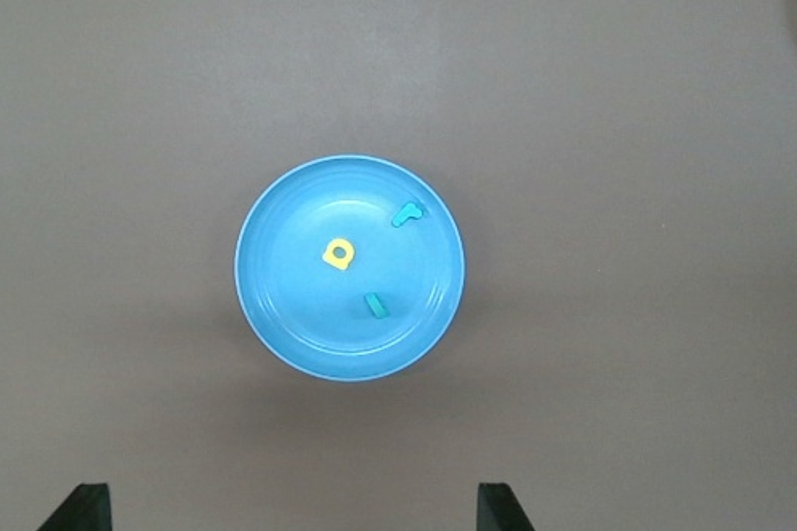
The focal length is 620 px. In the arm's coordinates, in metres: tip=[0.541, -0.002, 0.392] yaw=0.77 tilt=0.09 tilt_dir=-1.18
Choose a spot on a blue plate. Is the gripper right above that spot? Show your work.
Blue plate: pixel (350, 263)
Going straight down, the gripper lands at: (338, 255)
Offset right in the picture ≈ 0.010 m
Offset up in the picture ≈ -0.007 m
Picture right, in the arm's axes = (cos(yaw), sin(yaw)) = (cos(0.77), sin(0.77)) = (0.718, 0.696)
Picture up, in the arm's axes = (-sin(yaw), cos(yaw)) = (-0.696, 0.718)
Move = offset right × picture right + offset up × picture up = 0.010 × (0.718, 0.696) + (-0.007) × (-0.696, 0.718) = (0.012, 0.002) m
Goal = tip + move = (0.541, -0.002) + (0.012, 0.002) = (0.553, 0.000) m
Length of the move = √(0.012² + 0.002²) = 0.012 m
Lined up (within 0.02 m)? 0.012 < 0.02, so yes
